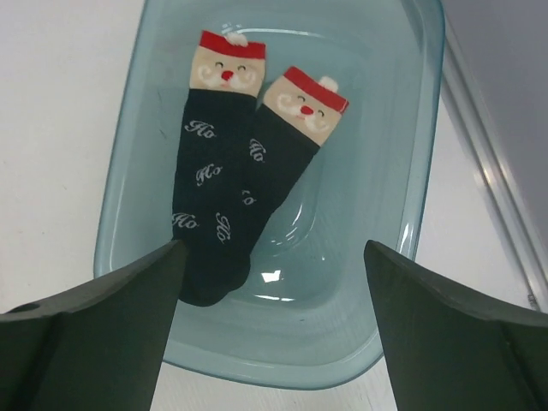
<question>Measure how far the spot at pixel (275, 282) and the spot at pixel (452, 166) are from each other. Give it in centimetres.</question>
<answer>22.2 cm</answer>
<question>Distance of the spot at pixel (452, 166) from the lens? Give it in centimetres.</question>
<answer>35.1 cm</answer>
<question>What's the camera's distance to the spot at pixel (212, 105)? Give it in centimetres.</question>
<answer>33.4 cm</answer>
